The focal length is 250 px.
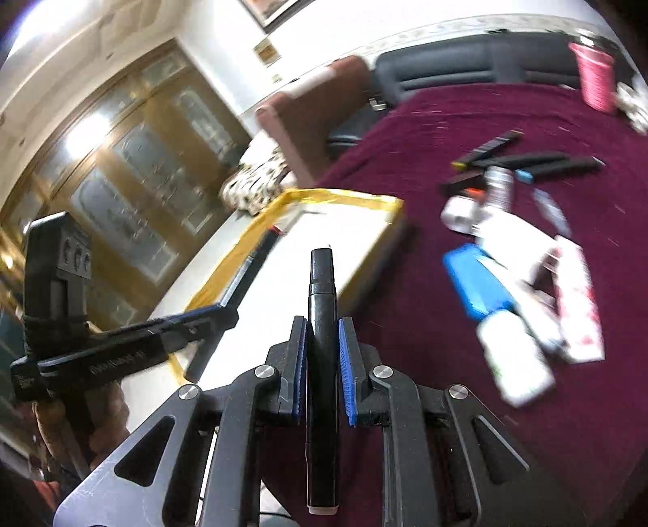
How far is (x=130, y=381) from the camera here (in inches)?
73.03

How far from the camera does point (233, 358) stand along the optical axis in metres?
0.258

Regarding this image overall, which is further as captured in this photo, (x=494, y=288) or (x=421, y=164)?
(x=421, y=164)

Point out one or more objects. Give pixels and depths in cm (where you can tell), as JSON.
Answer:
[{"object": "gold-rimmed white tray", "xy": [223, 281]}, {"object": "maroon-clothed desk", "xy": [425, 284], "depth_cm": 21.1}, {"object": "black marker", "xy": [322, 333], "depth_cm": 11.5}]

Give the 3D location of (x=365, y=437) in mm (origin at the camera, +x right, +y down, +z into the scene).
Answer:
(33, 127, 150)

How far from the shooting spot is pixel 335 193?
1.023 ft

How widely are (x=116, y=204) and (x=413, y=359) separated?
310.8 cm

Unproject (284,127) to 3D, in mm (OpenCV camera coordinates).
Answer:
(-194, -731, 1179)

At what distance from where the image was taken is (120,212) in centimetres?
209.6

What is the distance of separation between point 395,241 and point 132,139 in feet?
10.306

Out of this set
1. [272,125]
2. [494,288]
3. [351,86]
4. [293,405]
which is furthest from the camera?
[351,86]

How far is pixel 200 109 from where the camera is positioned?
93.65 inches

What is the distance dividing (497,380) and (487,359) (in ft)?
0.062

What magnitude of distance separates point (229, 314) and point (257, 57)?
8.825ft

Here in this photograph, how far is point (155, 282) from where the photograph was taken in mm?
2522

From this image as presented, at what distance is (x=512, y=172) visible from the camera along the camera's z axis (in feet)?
0.754

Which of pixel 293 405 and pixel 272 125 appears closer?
pixel 293 405

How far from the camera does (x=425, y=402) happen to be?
0.066 metres
